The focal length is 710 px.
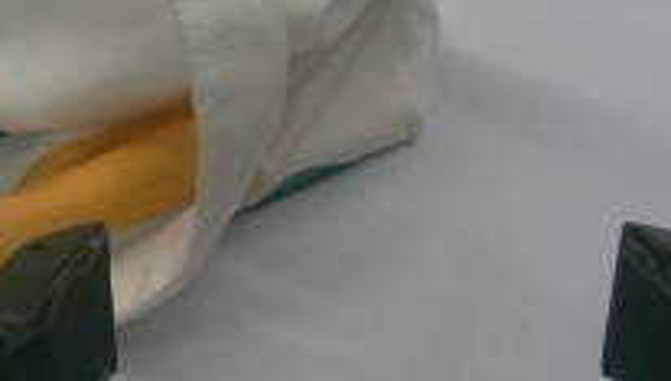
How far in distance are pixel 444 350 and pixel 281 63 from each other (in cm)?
8.7

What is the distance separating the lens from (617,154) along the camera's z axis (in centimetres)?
22.7

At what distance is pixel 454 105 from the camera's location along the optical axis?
0.236 metres

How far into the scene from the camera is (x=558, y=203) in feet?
0.702

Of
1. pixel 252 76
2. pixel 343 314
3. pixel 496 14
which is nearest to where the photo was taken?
pixel 252 76

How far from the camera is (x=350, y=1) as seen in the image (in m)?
0.158

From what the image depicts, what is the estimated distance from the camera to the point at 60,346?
76 millimetres

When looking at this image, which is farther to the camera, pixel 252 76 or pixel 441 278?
pixel 441 278

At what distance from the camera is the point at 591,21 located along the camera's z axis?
26.5cm

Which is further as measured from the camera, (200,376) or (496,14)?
(496,14)

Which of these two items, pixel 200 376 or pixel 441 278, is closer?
pixel 200 376

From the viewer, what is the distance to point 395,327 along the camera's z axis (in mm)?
187

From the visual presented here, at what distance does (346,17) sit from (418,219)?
7.1cm

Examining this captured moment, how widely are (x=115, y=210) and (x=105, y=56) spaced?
36 millimetres

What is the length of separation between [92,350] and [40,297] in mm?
13

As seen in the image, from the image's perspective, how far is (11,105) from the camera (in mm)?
170

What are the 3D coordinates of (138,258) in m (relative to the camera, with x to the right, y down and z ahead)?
(-0.047, 0.016, 0.166)

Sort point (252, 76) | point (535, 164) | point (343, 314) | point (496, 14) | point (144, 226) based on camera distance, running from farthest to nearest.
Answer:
point (496, 14)
point (535, 164)
point (343, 314)
point (144, 226)
point (252, 76)

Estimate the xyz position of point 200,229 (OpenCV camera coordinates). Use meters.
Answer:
(-0.029, 0.009, 0.151)

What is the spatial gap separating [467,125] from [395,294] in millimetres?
67

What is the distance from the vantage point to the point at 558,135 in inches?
9.09

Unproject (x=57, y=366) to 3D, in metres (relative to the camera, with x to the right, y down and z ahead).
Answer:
(-0.031, 0.019, 0.076)
